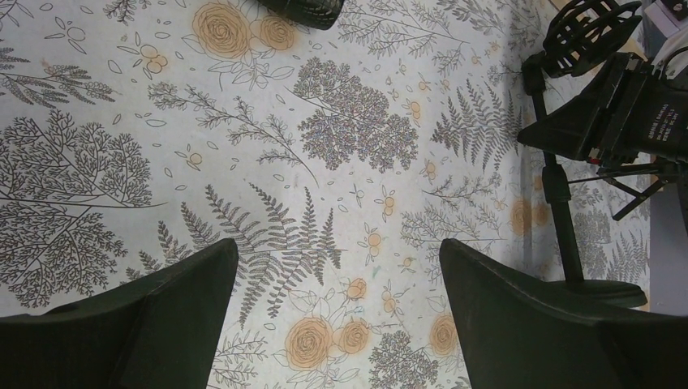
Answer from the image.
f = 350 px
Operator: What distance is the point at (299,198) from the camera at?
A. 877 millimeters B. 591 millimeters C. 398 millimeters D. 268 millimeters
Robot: D
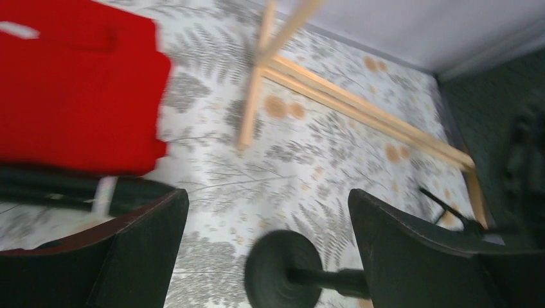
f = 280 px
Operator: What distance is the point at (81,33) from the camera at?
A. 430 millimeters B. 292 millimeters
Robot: B
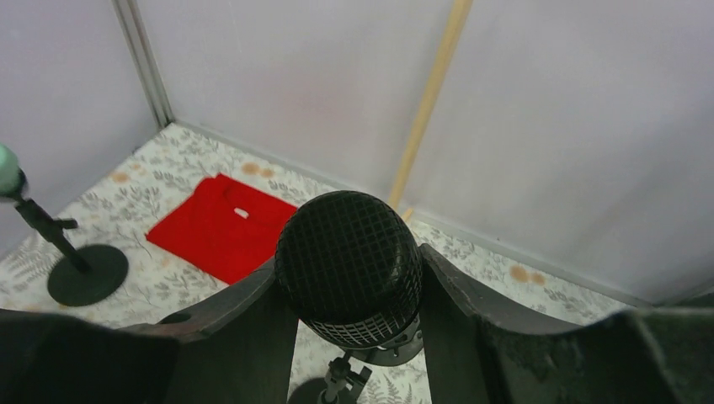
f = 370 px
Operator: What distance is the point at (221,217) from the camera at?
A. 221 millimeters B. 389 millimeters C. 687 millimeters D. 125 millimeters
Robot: C
